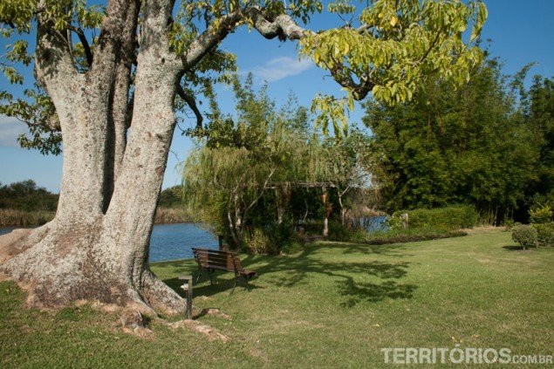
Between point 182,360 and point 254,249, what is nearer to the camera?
point 182,360

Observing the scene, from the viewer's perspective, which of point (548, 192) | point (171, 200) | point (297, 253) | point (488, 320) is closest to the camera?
point (488, 320)

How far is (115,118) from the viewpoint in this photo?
7.54 metres

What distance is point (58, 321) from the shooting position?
5668mm

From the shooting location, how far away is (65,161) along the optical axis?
6.93 m

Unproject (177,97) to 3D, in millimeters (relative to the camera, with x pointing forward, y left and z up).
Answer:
(11391, 2493, 2186)

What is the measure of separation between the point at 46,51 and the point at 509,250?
46.7 ft

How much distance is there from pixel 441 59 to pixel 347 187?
17760mm

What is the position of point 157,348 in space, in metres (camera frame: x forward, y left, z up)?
(5.38, 1.42, -1.94)

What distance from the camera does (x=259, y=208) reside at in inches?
789

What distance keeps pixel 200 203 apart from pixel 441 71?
14.9 m

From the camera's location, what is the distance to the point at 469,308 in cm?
755

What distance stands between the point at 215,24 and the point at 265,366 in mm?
4899

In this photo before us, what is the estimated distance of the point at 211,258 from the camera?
1012 cm

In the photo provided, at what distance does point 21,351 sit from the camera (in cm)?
493

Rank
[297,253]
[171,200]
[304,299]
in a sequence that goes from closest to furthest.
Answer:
[304,299], [297,253], [171,200]

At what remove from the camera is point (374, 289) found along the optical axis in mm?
9375

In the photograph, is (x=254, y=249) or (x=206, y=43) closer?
(x=206, y=43)

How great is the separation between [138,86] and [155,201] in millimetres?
1741

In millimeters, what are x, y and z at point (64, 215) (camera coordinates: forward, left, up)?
(6762, 3167, -467)

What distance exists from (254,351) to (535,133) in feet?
102

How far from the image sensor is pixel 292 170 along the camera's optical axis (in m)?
19.4

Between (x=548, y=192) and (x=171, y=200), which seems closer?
(x=548, y=192)
